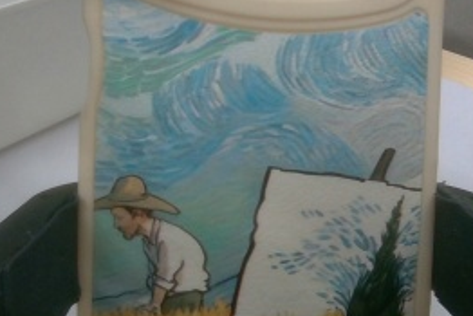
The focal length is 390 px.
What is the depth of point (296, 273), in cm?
7.6
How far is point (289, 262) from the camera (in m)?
0.076
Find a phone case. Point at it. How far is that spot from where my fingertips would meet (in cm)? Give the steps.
Where the fingertips would meet: at (249, 196), depth ≈ 11.2 cm
Phone case: at (259, 127), depth ≈ 7.6 cm
Ahead = object depth − fingertip depth = 7.6 − 11.2 = -3.6 cm
Right of the fingertips ≈ -0.1 cm
Down from the fingertips ≈ -1.5 cm
Total distance = √(ahead² + right² + down²) = √((-3.6)² + (-0.1)² + (-1.5)²) = 3.9 cm
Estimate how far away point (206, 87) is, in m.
0.076
